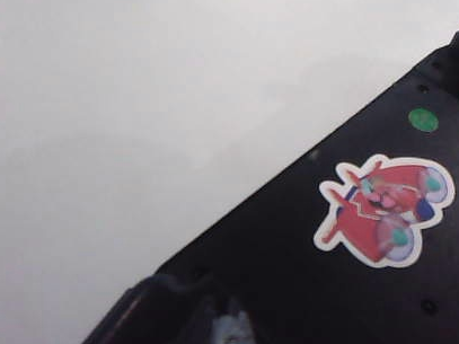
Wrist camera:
What is the Euclidean distance from the gripper fingertips to the red cartoon sticker? I need it in cm. Just the number.
Answer: 7.2
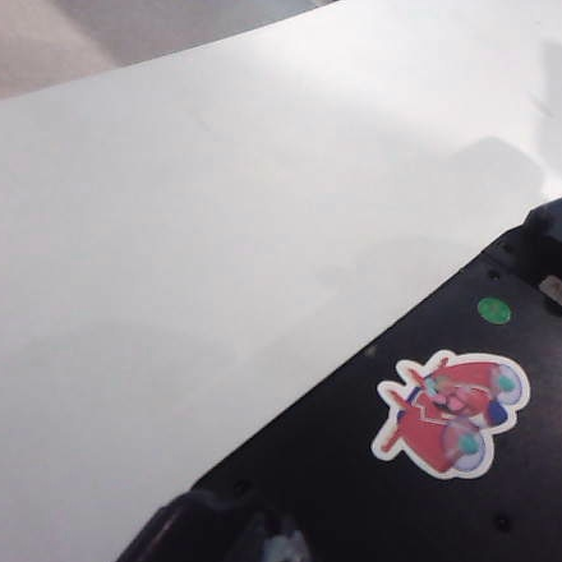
What is the Euclidean distance from the gripper fingertips to the red cartoon sticker? I need it in cm. Just the number.
Answer: 7.3
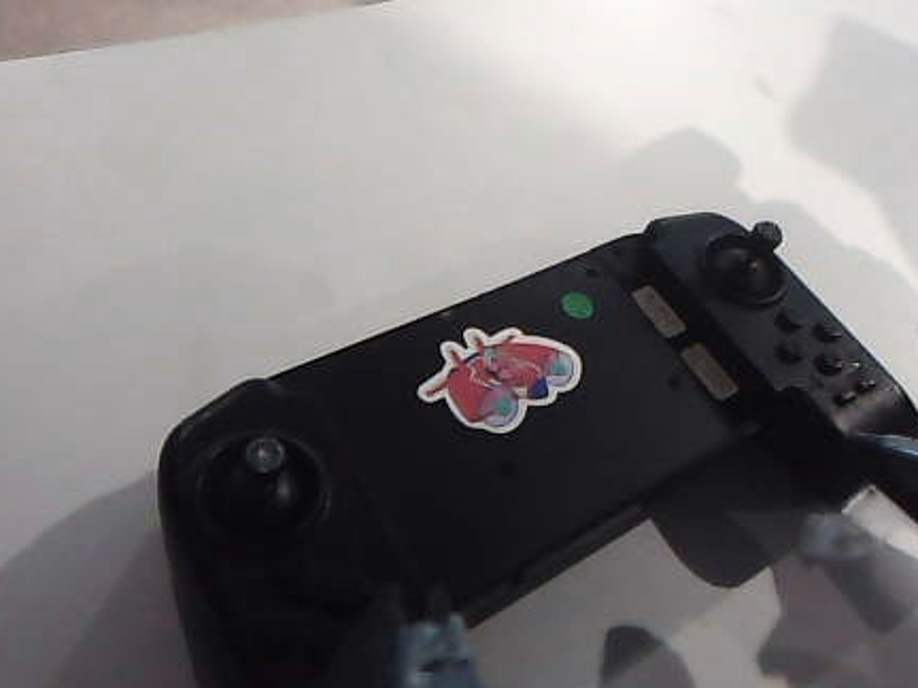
What is the Euclidean distance from the gripper fingertips to the red cartoon sticker? I need it in cm. Just the number.
Answer: 19.9
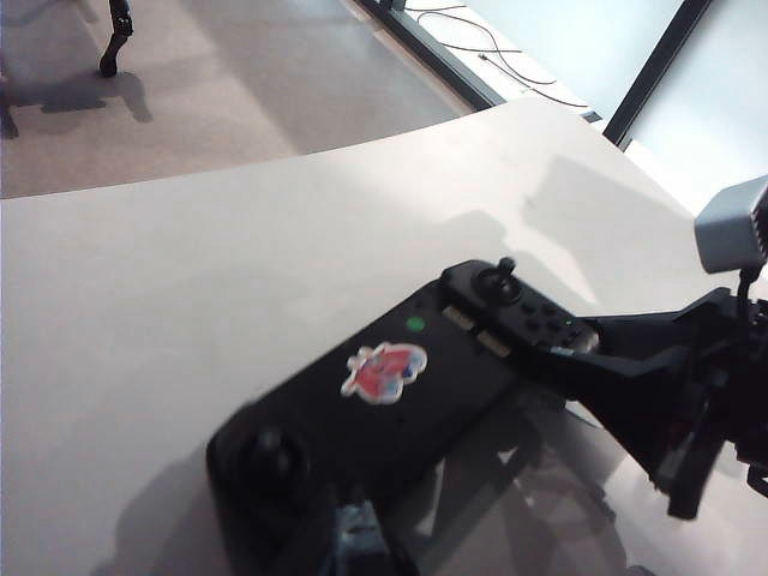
What is the Euclidean distance from the gripper fingertips to the red cartoon sticker? I need it in cm. Just the number.
Answer: 19.3
